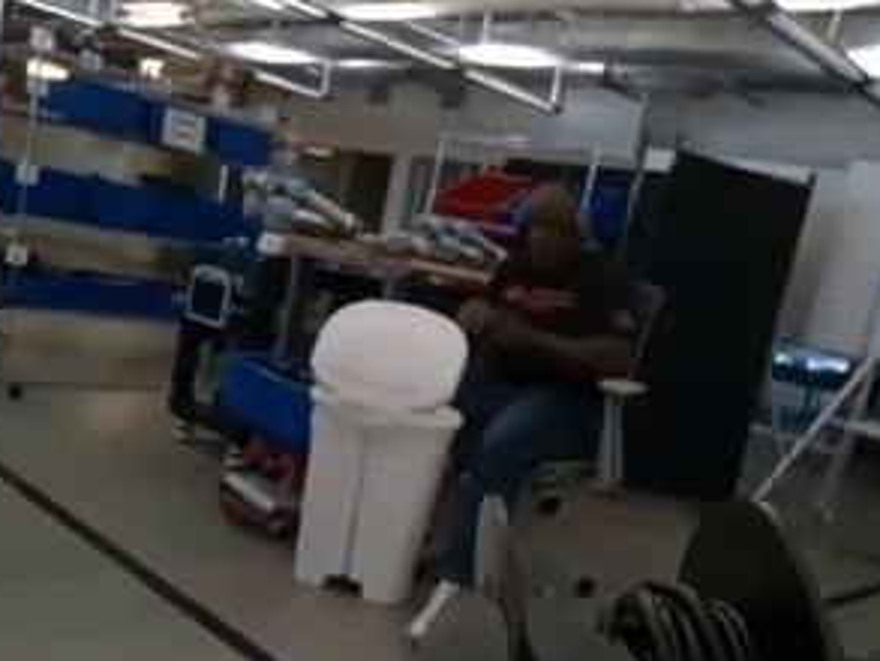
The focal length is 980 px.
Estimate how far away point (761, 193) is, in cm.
399.6
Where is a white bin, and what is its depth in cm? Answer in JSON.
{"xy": [385, 434], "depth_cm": 278.5}
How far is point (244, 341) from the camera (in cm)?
391.2
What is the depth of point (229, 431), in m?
3.66
